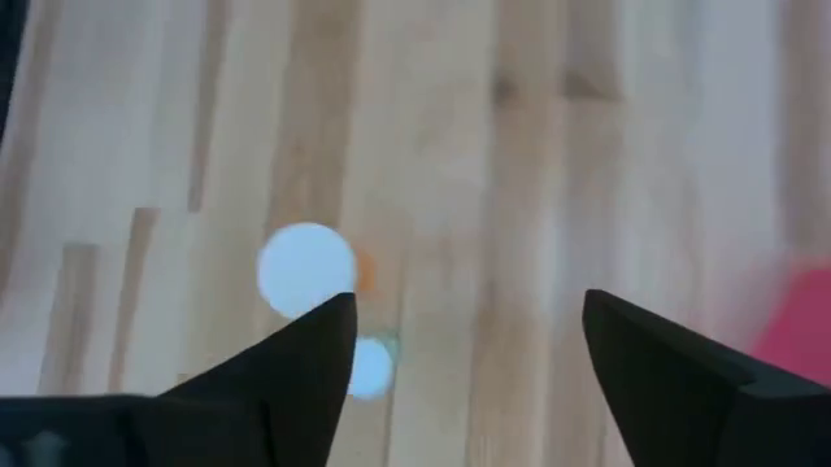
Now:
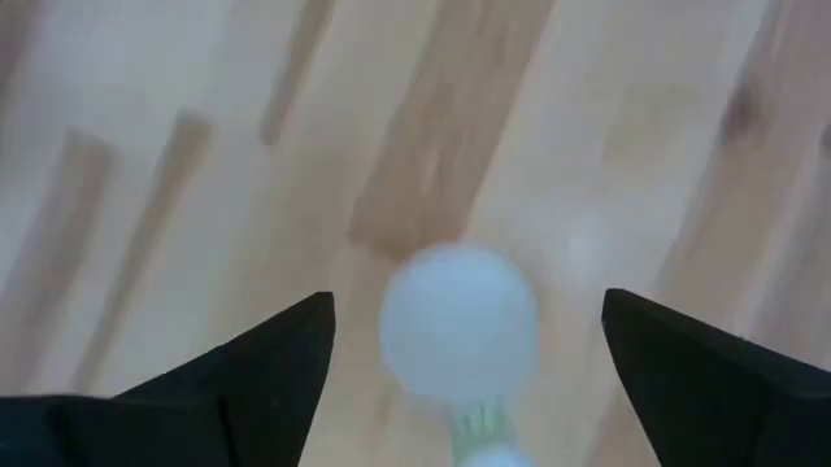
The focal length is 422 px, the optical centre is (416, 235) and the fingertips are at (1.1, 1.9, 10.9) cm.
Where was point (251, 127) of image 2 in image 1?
[181, 205]
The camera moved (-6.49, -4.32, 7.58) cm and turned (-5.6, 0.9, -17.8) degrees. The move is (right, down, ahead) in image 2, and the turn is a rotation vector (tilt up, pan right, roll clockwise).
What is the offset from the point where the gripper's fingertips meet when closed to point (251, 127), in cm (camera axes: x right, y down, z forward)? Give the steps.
In image 1: (181, 205)
Lens distortion: small
With the camera's turn undone = (181, 205) rotated by (5.6, -0.9, 17.8) degrees = (195, 89)
Shift in x = 195 - 251 = -56 px
Pixels from centre = 195 - 416 = -221 px
Depth = (focal length · move right - pixels from centre · move ahead) / shift = (422 · (-6.49) - (-221) · 7.58) / (-56) = (-2738.78 - (-1675.18)) / (-56) = -1063.6 / (-56) = 19.0 cm
Right of the camera = (x - centre x) · depth / focal length = (251 - 416) · 19.0 / 422 = -7.4 cm
Down from the camera = (y - centre y) · depth / focal length = (127 - 235) · 19.0 / 422 = -4.9 cm
From the fingertips = (right, down, depth) - fingertips = (-7.4, -4.9, 19.0) - (1.1, 1.9, 10.9) = (-8.5, -6.8, 8.1) cm
Would the fingertips close on that exact spot? no
